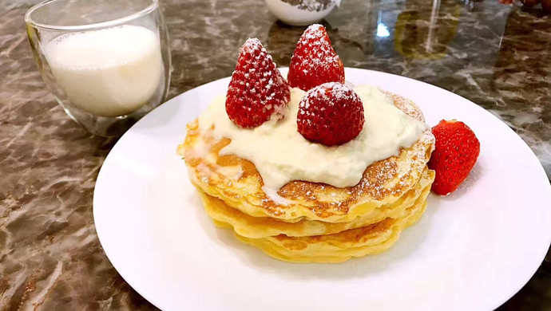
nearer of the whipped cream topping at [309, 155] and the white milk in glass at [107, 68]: the whipped cream topping
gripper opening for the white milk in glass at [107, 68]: 6.8 cm
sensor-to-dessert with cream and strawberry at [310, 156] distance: 32.7 cm
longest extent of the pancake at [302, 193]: 11.1 cm
